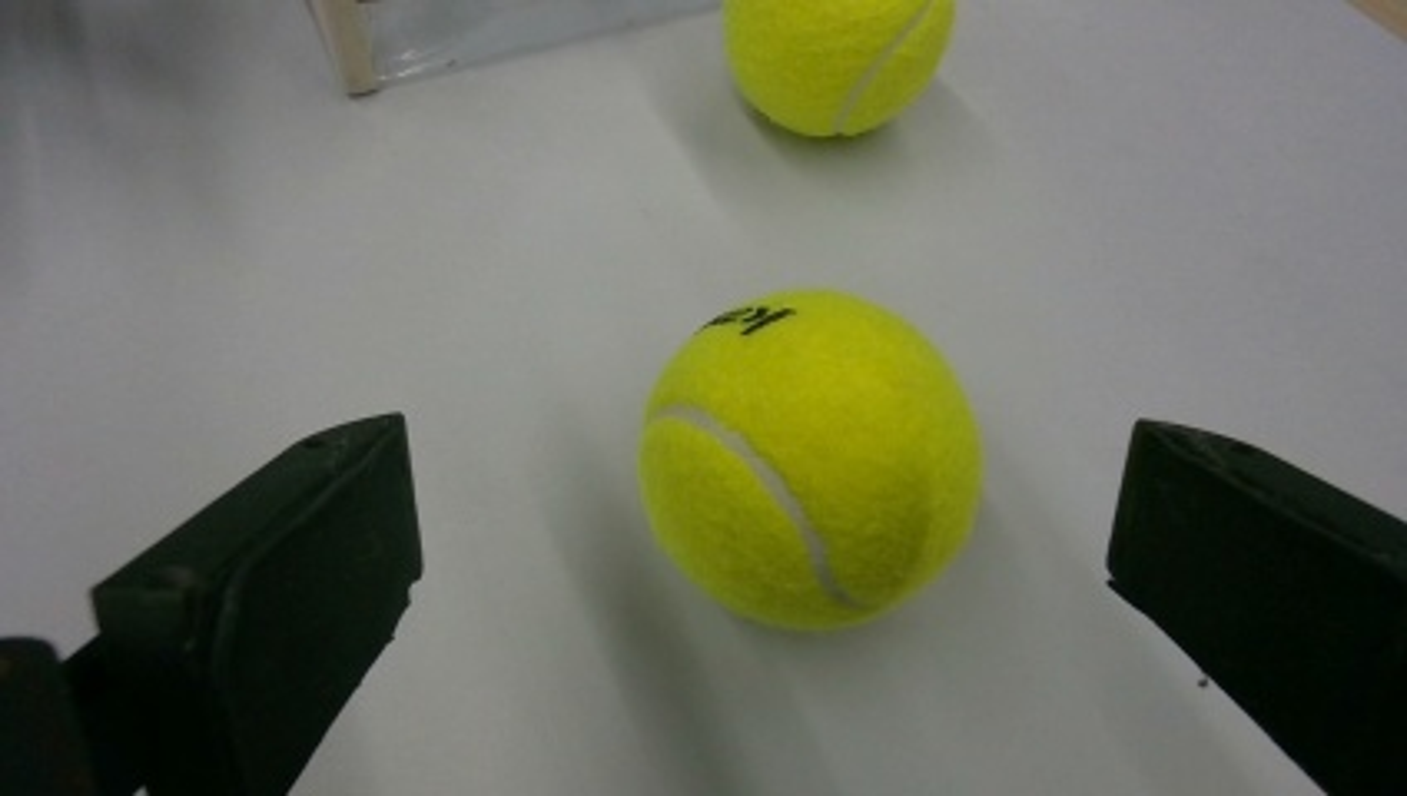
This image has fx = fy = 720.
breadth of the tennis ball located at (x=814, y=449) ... 6 cm
